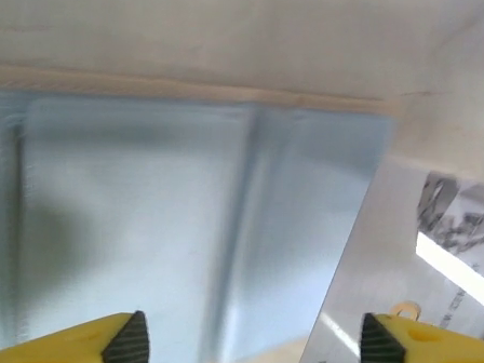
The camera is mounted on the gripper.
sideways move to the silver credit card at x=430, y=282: 45mm to the right
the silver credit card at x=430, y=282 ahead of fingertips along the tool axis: 17mm
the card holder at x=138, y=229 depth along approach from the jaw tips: 34mm
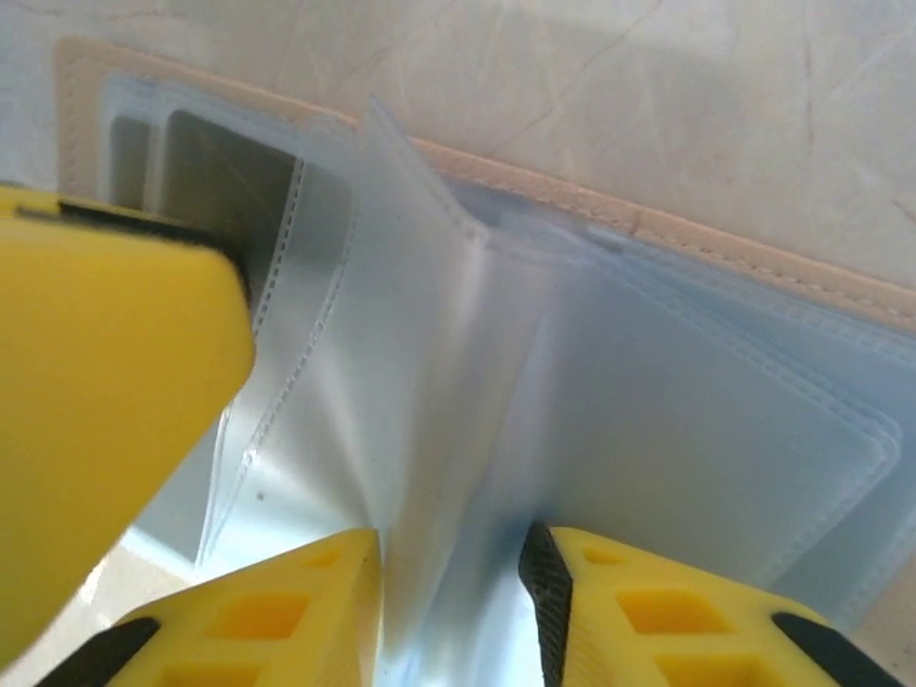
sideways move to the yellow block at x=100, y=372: 30mm to the left
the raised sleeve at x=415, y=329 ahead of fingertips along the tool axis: 11mm
